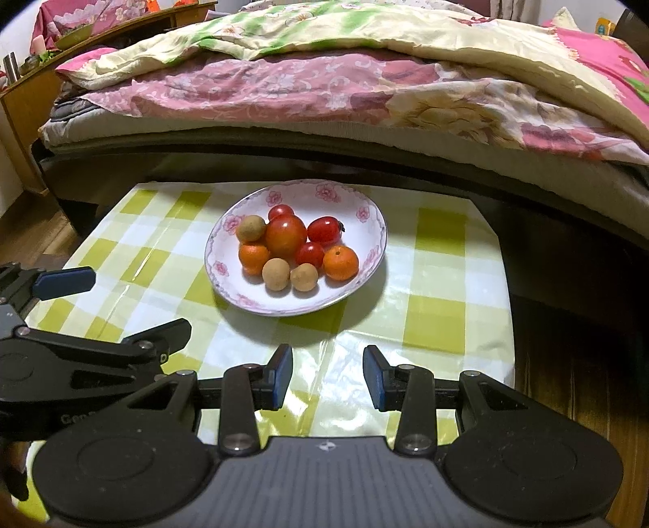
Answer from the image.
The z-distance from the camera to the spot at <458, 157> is 10.9 inches.
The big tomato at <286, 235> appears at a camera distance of 11.1 inches.
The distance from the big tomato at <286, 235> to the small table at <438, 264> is 6.1 inches.
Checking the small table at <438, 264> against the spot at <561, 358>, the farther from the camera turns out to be the spot at <561, 358>.
